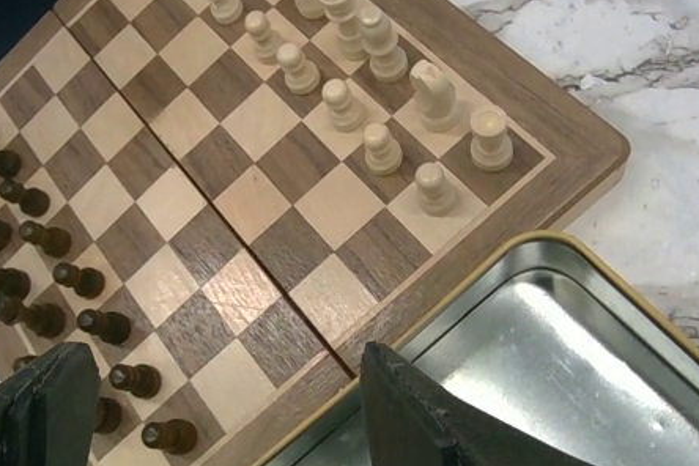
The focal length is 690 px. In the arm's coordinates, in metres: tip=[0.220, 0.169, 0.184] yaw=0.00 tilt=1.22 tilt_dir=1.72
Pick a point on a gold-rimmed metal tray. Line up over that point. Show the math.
Gold-rimmed metal tray: pixel (523, 362)
Spot straight below the gripper: (386, 428)
Error right in the image ≈ 0.059 m
Error up in the image ≈ 0.024 m
Image right, in the arm's axes = (cos(yaw), sin(yaw)) = (cos(0.00), sin(0.00)) = (1.000, 0.000)
Image up, in the arm's axes = (-sin(yaw), cos(yaw)) = (0.000, 1.000)
Move = error right · image right + error up · image up = 0.059 · (1.000, 0.000) + 0.024 · (0.000, 1.000) = (0.059, 0.024) m
New position = tip + move = (0.220, 0.169) + (0.059, 0.024) = (0.279, 0.193) m
Length of the move = √(0.059² + 0.024²) = 0.064 m
Already lined up (within 0.02 m)? 0.064 ≥ 0.02, so no
